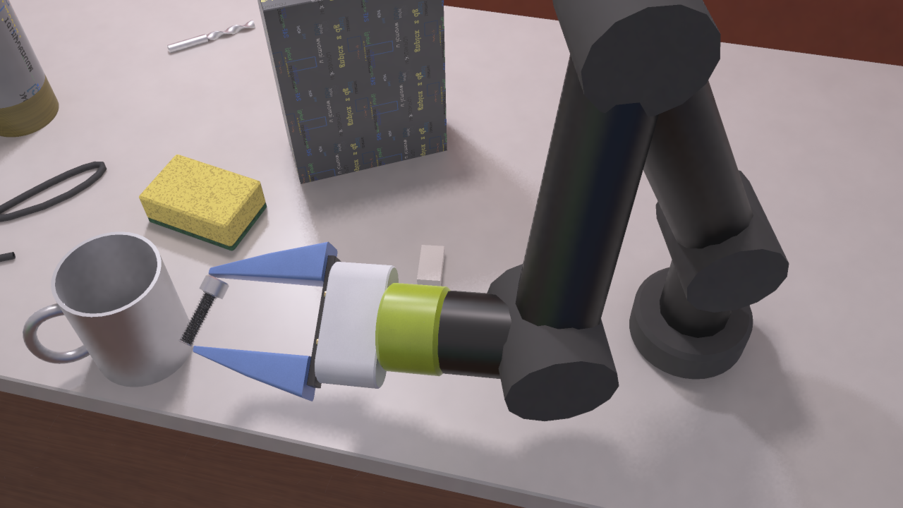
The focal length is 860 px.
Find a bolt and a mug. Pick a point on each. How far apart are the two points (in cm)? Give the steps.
Bolt: at (211, 293), depth ≈ 62.1 cm
Mug: at (124, 332), depth ≈ 65.4 cm
Offset across the image ≈ 8.2 cm
Depth offset = 65.4 - 62.1 = 3.3 cm
Total distance = sqrt(offset across the image^2 + depth offset^2) = sqrt(8.2^2 + 3.3^2) = 8.8 cm
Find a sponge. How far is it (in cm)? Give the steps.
Position in the image: (204, 202)
Edges: (151, 182), (256, 219)
Apparent span = sqrt((256 - 151)^2 + (219 - 182)^2) = 111 px
True span ≈ 10.4 cm
Depth = focal length * true span / apparent span = 860 * 10.4 / 111 = 80.6 cm
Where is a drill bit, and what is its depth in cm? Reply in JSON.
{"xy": [207, 37], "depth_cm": 99.5}
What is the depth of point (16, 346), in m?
0.740
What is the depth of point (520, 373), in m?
0.530
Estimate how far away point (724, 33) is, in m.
1.106
